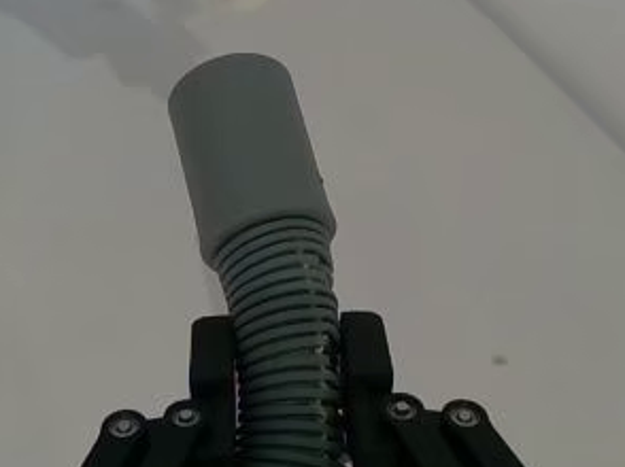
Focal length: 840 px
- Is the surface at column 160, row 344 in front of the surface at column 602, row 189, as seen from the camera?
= yes
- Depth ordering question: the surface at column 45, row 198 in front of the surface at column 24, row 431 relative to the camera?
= no
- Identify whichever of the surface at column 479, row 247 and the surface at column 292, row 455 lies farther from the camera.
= surface at column 479, row 247
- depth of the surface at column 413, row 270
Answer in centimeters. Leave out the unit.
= 34
